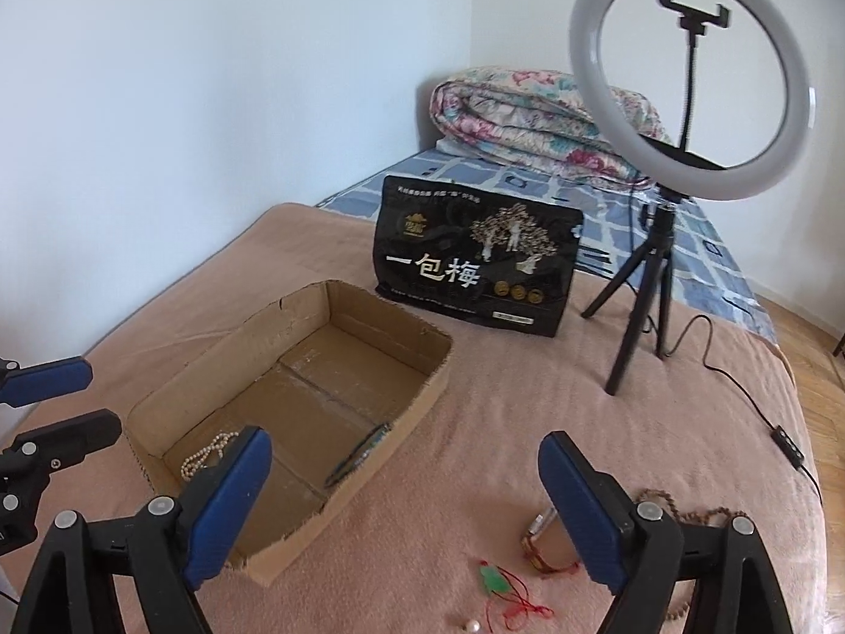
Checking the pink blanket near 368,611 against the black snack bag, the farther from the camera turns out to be the black snack bag.
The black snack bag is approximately 151 millimeters in width.
